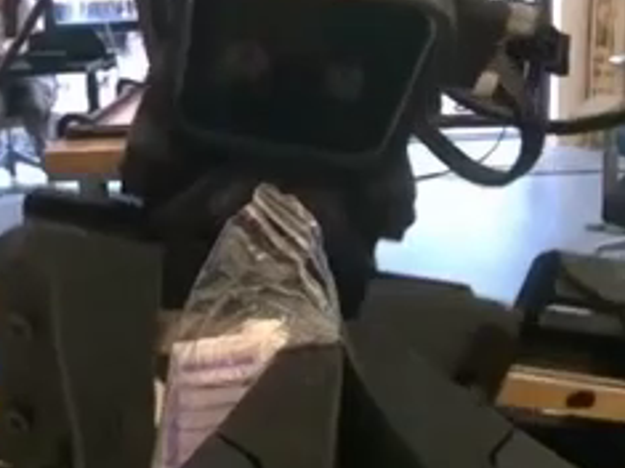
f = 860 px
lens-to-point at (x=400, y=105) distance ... 163 mm
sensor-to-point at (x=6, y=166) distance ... 4258 mm
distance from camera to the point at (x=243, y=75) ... 157 mm
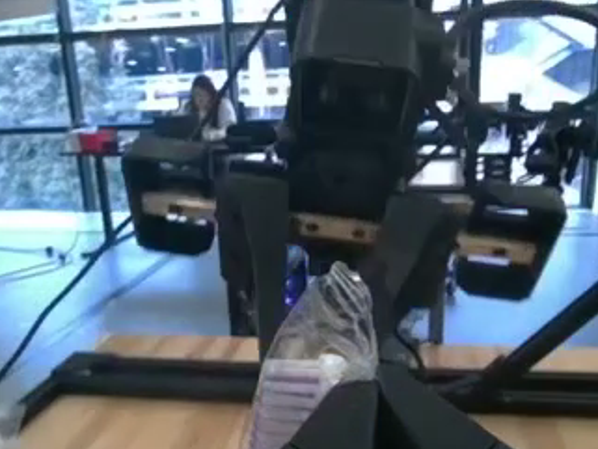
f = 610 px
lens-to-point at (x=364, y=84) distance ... 233 mm
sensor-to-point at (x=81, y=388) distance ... 736 mm
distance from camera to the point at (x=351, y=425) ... 77 mm
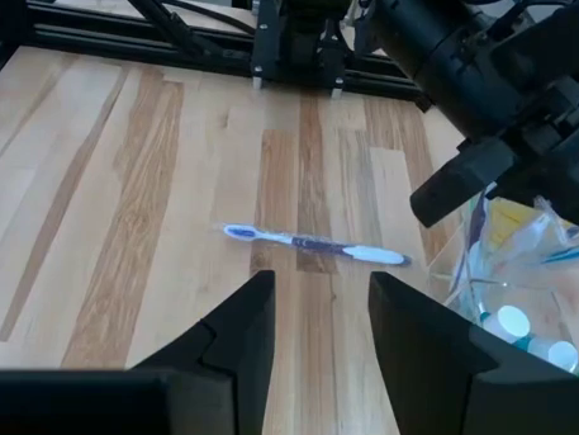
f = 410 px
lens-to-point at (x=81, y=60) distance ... 518 mm
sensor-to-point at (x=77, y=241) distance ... 366 mm
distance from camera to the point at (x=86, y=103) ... 472 mm
